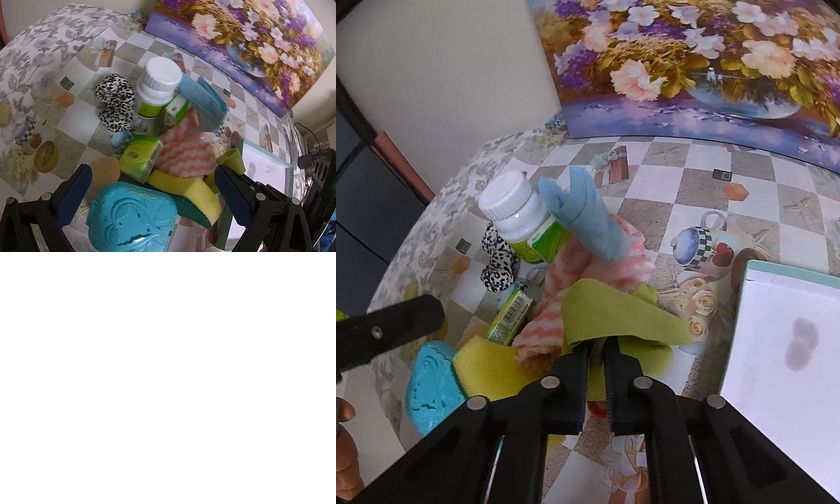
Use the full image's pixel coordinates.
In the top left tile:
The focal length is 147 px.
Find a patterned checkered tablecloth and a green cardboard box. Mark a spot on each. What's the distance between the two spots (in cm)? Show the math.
Patterned checkered tablecloth: pixel (33, 93), depth ~ 21.7 cm
Green cardboard box: pixel (141, 156), depth ~ 19.2 cm
Gap across the image ~ 24.6 cm
Depth gap = 21.7 - 19.2 = 2.5 cm
Distance = sqrt(gap across the image**2 + depth gap**2) = sqrt(24.6**2 + 2.5**2) = 24.7 cm
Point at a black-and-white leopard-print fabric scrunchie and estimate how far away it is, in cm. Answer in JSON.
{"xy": [115, 104], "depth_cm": 22.4}
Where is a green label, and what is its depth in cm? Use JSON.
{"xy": [150, 110], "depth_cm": 22.4}
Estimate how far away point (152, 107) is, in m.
0.22
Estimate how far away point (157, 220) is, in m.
0.12
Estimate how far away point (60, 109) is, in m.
0.22
